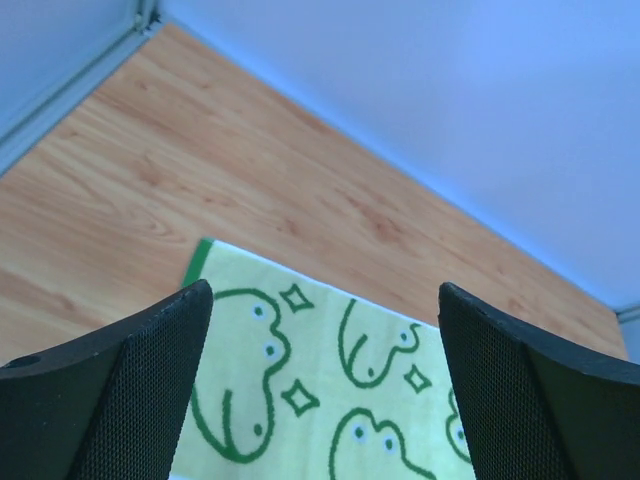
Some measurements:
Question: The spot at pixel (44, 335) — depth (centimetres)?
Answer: around 32.9 cm

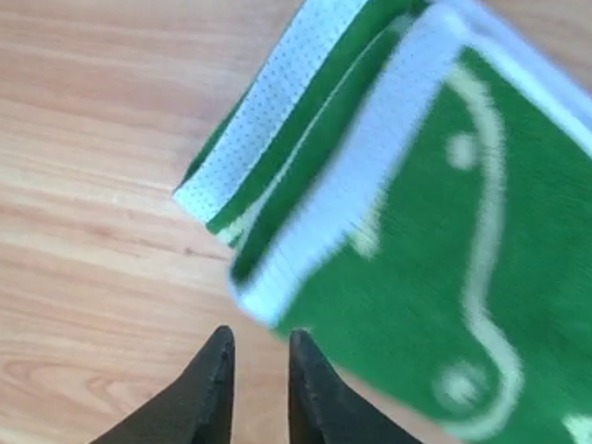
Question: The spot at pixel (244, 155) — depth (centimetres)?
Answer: around 22.7 cm

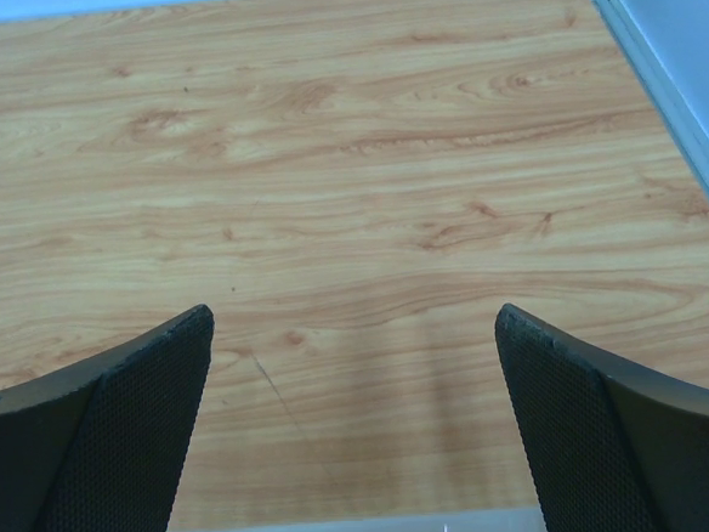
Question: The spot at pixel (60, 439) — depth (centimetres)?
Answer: around 7.6 cm

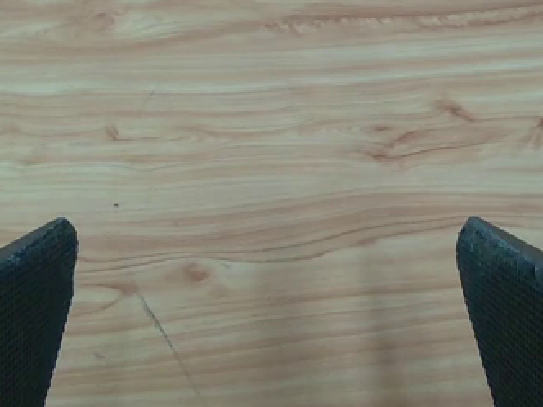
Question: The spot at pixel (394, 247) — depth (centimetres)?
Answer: around 26.0 cm

